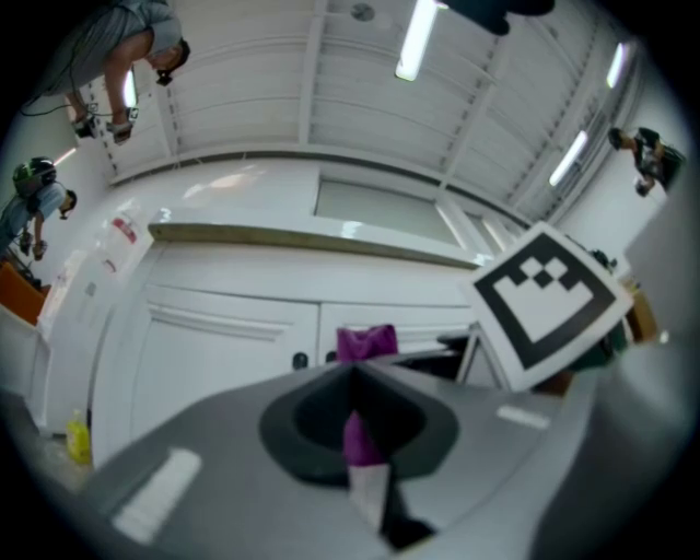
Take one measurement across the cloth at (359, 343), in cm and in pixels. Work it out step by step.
Physical span ≈ 6.2 cm
Edges: (337, 346), (397, 340)
Apparent span = sqrt((397 - 337)^2 + (346 - 340)^2) = 60 px
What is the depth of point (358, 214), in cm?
151.8
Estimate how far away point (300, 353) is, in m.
0.170
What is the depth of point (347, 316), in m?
0.210
